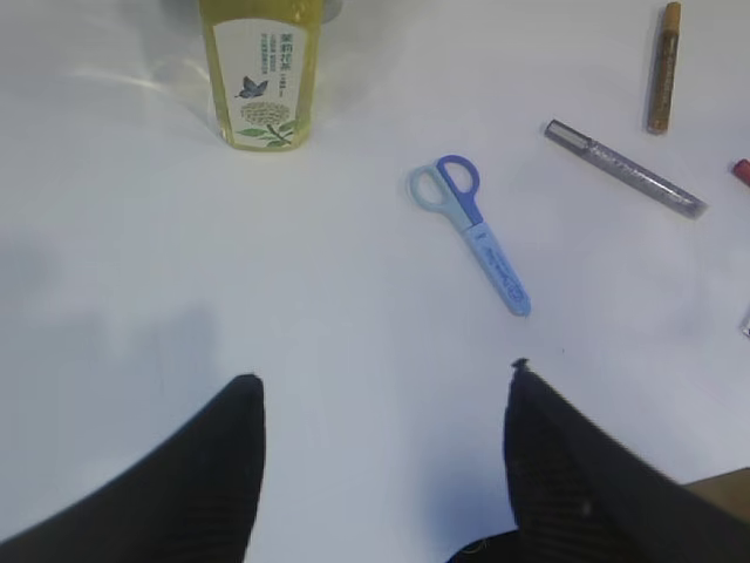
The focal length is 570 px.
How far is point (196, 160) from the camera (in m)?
0.379
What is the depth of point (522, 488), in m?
0.109
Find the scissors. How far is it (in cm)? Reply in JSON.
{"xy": [457, 204], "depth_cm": 39.6}
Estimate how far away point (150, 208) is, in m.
0.364
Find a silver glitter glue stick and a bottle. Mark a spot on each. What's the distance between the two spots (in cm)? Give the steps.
Silver glitter glue stick: at (581, 146), depth ~ 42.5 cm
Bottle: at (261, 41), depth ~ 28.1 cm
Difference across the image ~ 20.8 cm
Depth difference = 42.5 - 28.1 = 14.4 cm
Total distance = sqrt(difference across the image**2 + depth difference**2) = sqrt(20.8**2 + 14.4**2) = 25.3 cm
